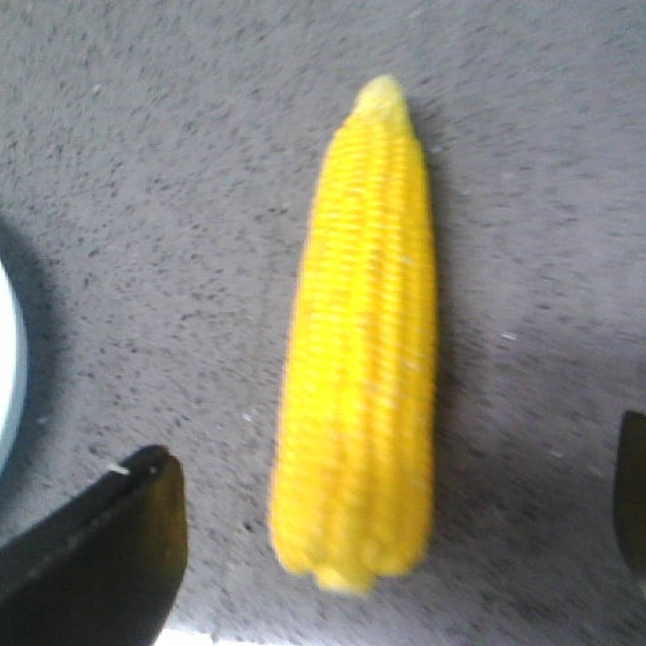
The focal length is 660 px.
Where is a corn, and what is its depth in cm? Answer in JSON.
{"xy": [351, 474], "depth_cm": 18.6}
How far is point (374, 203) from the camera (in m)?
0.220
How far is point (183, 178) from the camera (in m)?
0.284
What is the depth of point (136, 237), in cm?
27.6
